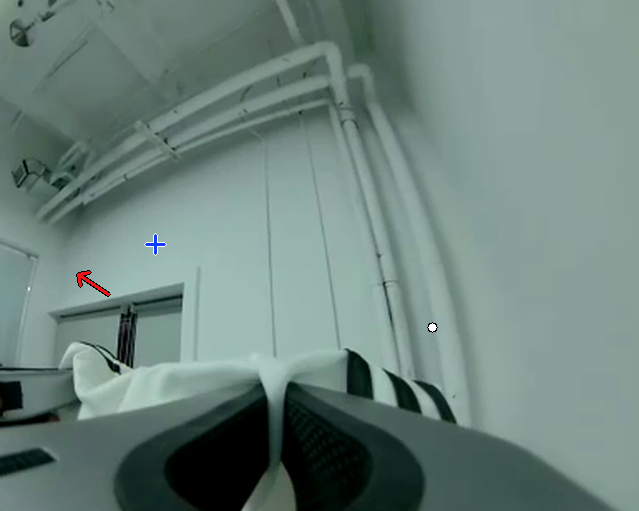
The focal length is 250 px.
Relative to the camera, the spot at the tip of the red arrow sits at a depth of 174.6 cm.
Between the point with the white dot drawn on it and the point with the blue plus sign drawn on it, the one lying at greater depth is the point with the blue plus sign drawn on it.
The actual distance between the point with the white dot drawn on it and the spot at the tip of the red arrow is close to 284.5 cm.
